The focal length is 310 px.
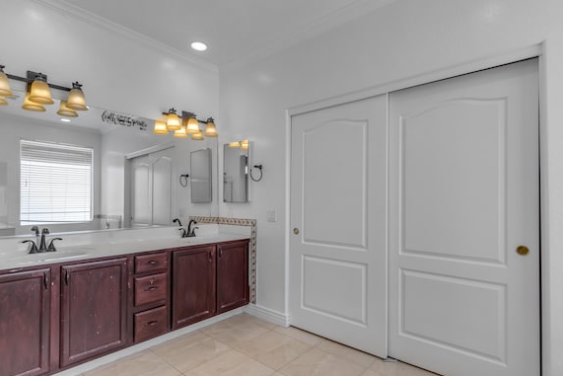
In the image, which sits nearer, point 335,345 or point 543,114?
point 543,114

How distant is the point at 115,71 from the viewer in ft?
9.40

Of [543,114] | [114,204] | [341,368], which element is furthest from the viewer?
[114,204]

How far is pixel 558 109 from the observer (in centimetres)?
179

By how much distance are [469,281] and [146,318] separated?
96.0 inches

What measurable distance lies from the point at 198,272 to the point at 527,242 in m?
2.53

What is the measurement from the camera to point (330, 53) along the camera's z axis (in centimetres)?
278

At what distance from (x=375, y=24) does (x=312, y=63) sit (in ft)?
2.04

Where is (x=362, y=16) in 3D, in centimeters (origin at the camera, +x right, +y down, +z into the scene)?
(66, -141, 260)

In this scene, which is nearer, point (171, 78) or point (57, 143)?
point (57, 143)

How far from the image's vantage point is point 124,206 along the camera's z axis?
2.90 metres

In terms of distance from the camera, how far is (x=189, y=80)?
137 inches

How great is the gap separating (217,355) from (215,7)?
2.86m

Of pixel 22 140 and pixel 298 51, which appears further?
pixel 298 51

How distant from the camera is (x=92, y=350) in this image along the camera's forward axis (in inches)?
85.0

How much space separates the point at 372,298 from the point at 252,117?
2.14 m

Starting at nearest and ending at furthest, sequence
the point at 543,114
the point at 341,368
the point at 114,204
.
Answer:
1. the point at 543,114
2. the point at 341,368
3. the point at 114,204

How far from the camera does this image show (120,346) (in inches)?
91.4

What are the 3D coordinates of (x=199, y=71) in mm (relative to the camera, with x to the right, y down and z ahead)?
(-941, -1330, 3560)

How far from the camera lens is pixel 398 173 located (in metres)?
2.44

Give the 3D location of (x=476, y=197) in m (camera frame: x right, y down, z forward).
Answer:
(1.30, 0.07, 2.10)

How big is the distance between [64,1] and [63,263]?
2063 millimetres

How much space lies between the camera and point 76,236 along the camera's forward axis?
2.57 metres
